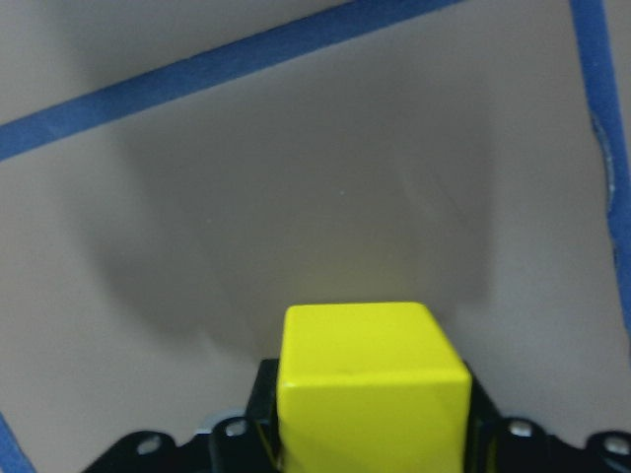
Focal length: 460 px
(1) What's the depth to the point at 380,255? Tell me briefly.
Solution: Looks like 15.8 centimeters.
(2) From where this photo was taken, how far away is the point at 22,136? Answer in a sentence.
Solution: The camera is 14.4 centimeters from the point at 22,136.
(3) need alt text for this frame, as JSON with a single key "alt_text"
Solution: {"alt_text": "Wrist camera view of a black gripper holding a bright yellow block above a pale surface marked with blue tape"}
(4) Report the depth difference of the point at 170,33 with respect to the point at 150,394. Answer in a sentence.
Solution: I'd say -2.8 centimeters.
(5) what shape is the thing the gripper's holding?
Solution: boxy, like a cube
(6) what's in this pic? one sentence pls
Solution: A black gripper has a bright yellow block between its jaws, over a plain greyish surface with strips of blue tape on it.
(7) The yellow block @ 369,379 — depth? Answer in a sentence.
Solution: I'd say 11.6 centimeters.
